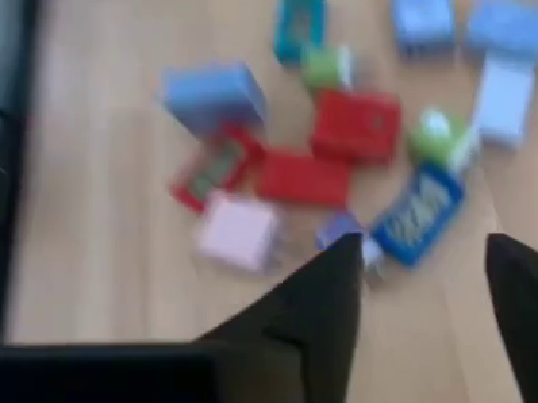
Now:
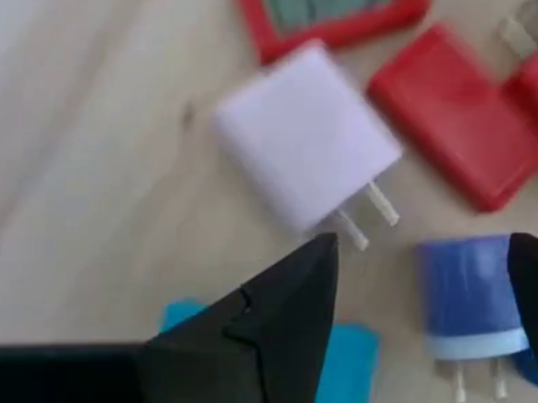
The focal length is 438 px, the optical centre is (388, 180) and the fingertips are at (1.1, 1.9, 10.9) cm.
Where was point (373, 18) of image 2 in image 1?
[239, 165]
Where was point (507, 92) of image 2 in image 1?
[314, 154]
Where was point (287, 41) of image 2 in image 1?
[202, 199]
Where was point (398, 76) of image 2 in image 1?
[265, 181]
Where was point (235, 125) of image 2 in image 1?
[212, 249]
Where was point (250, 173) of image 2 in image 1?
[227, 262]
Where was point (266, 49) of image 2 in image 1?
[196, 207]
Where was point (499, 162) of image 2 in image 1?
[331, 182]
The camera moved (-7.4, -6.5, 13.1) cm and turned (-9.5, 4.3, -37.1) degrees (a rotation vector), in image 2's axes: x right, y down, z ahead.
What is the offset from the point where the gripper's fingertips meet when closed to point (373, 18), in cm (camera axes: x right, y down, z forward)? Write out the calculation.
Same point in image 1: (239, 165)
Lens distortion: small
Corrected for the turn = (239, 165) rotated by (9.5, -4.3, 37.1) degrees = (263, -9)
Shift in x = 263 - 373 = -110 px
Pixels from centre = 263 - 388 = -125 px
Depth = (focal length * move right - pixels from centre * move ahead) / shift = (438 * (-7.4) - (-125) * 13.1) / (-110) = (-3241.2 - (-1637.5)) / (-110) = -1603.7 / (-110) = 14.6 cm
Right of the camera = (x - centre x) * depth / focal length = (373 - 388) * 14.6 / 438 = -0.5 cm
Down from the camera = (y - centre y) * depth / focal length = (18 - 180) * 14.6 / 438 = -5.4 cm
From the fingertips = (right, down, depth) - fingertips = (-0.5, -5.4, 14.6) - (1.1, 1.9, 10.9) = (-1.6, -7.3, 3.7) cm
Between the fingers? no
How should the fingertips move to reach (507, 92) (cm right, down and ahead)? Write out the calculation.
Same point in image 1: (314, 154)
Lens distortion: small
Corrected for the turn = (314, 154) rotated by (9.5, -4.3, 37.1) degrees = (335, 32)
Shift in x = 335 - 507 = -172 px
Pixels from centre = 335 - 388 = -53 px
Depth = (focal length * move right - pixels from centre * move ahead) / shift = (438 * (-7.4) - (-53) * 13.1) / (-172) = (-3241.2 - (-694.3)) / (-172) = -2546.9 / (-172) = 14.8 cm
Right of the camera = (x - centre x) * depth / focal length = (507 - 388) * 14.8 / 438 = 4.0 cm
Down from the camera = (y - centre y) * depth / focal length = (92 - 180) * 14.8 / 438 = -3.0 cm
From the fingertips = (right, down, depth) - fingertips = (4.0, -3.0, 14.8) - (1.1, 1.9, 10.9) = (2.9, -4.9, 3.9) cm
Between the fingers? no
